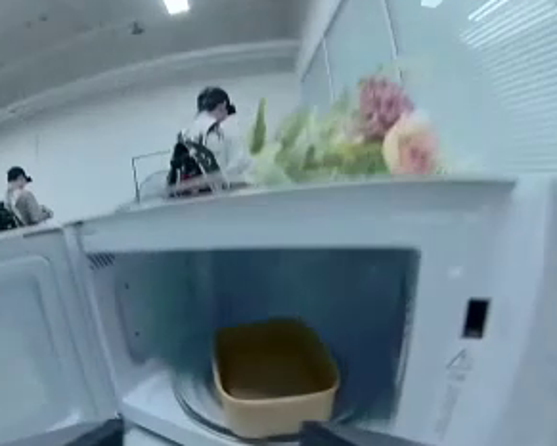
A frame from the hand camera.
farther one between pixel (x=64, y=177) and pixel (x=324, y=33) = pixel (x=64, y=177)
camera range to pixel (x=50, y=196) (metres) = 3.6
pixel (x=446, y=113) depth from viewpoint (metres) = 1.3
